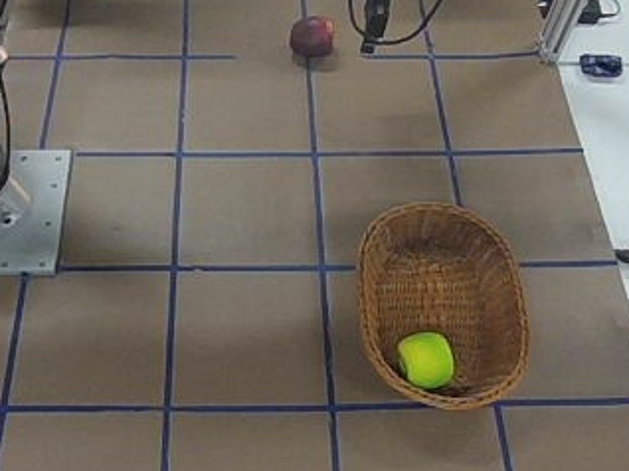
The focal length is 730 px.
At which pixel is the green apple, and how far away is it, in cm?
(426, 359), 99.8 cm
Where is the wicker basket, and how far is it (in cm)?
(442, 285), 114.1 cm
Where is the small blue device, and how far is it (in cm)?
(592, 64), 149.3 cm
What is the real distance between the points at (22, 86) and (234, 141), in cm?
42.7
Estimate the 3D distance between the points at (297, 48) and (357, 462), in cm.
80.4
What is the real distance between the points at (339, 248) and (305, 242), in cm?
5.6
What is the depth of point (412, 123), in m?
1.337
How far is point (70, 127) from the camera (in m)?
1.334
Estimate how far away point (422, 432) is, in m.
1.042
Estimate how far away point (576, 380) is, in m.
1.078
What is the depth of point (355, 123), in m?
1.339
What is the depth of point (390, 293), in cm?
113.7
